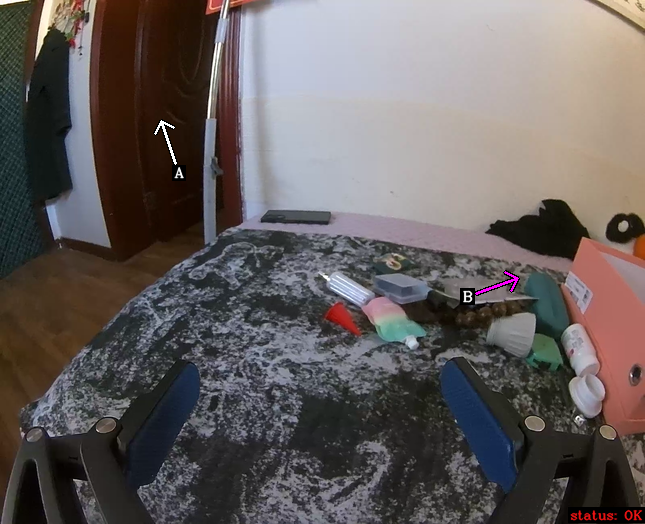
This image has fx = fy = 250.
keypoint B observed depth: 438 millimeters.
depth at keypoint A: 1248 millimeters.
